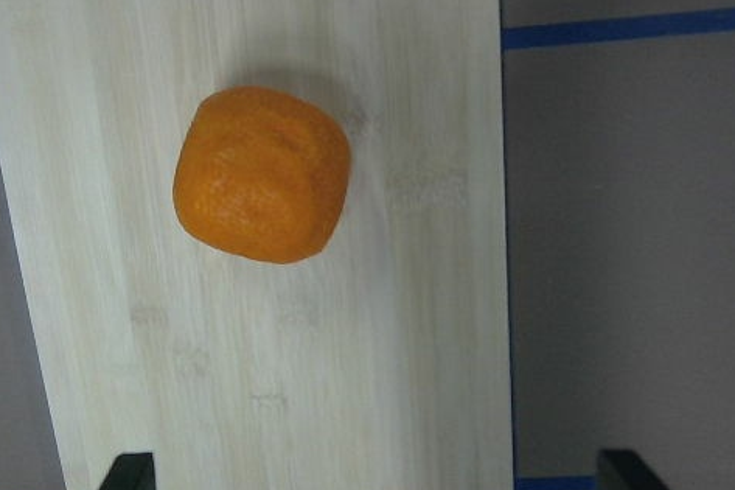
- Is the orange left or right of the robot hand?
= left
- Quick check: fingertips to the orange, along the approach axis, how far? Give it in centimetres.
= 12.5
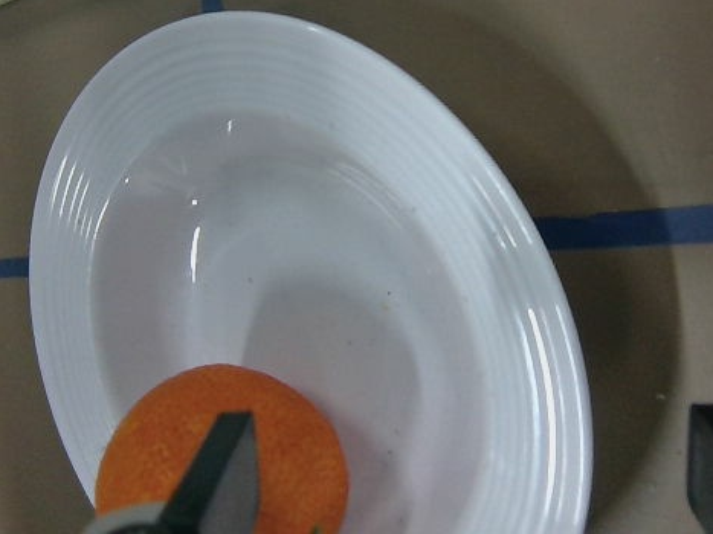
- Is the orange left or right of the robot hand?
= left
- Quick check: fingertips to the orange, along the approach axis, how far? Give it in centimetres.
= 4.5
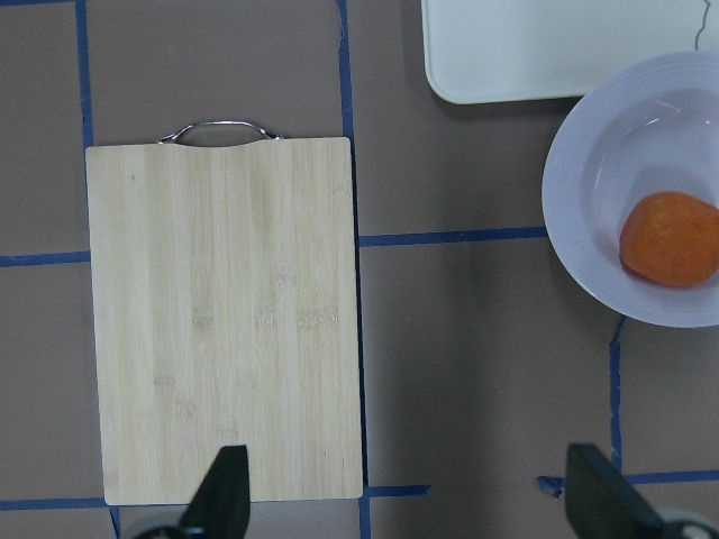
- Is the plate seen at column 640, row 137 left or right of the robot hand?
= right
- Quick check: fingertips to the plate seen at column 640, row 137, along the approach axis, how far? Give it in centimetres.
= 31.4
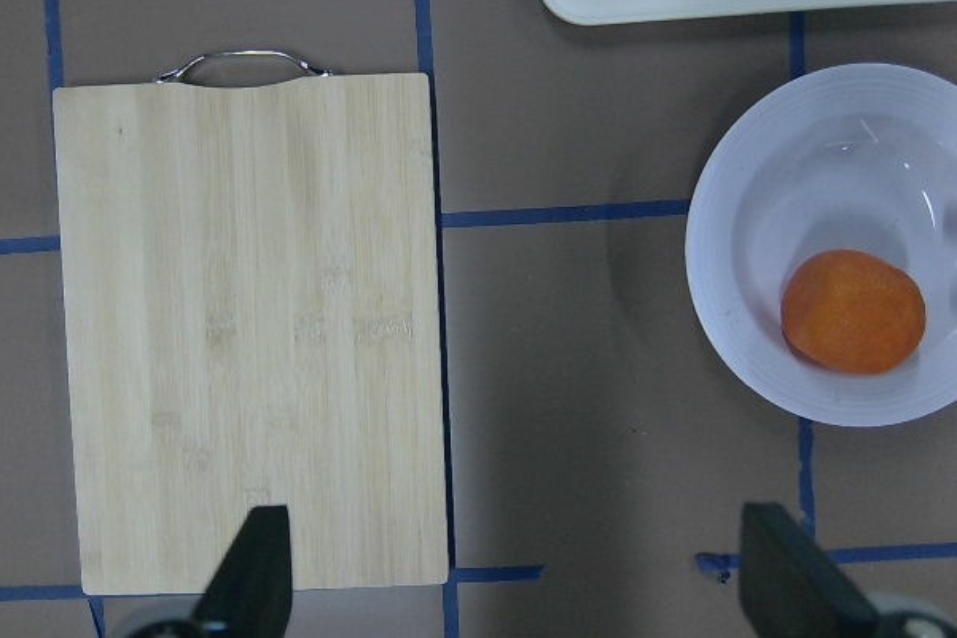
- Is the plate seen at column 841, row 161 left or right of the robot hand?
= right
- Quick check: fingertips to the plate seen at column 841, row 161, along the approach axis, how far? Give it in centimetres.
= 32.5
